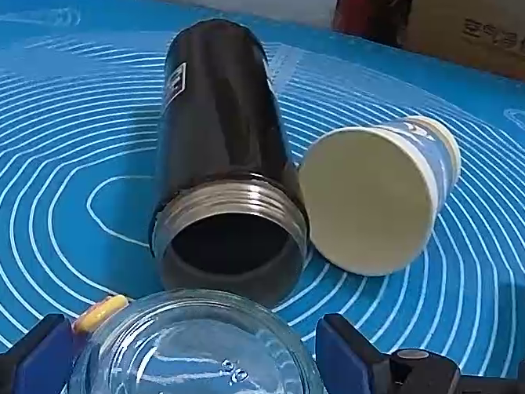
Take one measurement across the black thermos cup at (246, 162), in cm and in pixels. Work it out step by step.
True size ≈ 5.9 cm
Edges: (158, 154), (294, 167)
Apparent size = √((294 - 158)² + (167 - 154)²) = 137 px
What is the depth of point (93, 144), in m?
0.356
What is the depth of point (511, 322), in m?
0.249
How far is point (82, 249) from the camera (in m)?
0.275
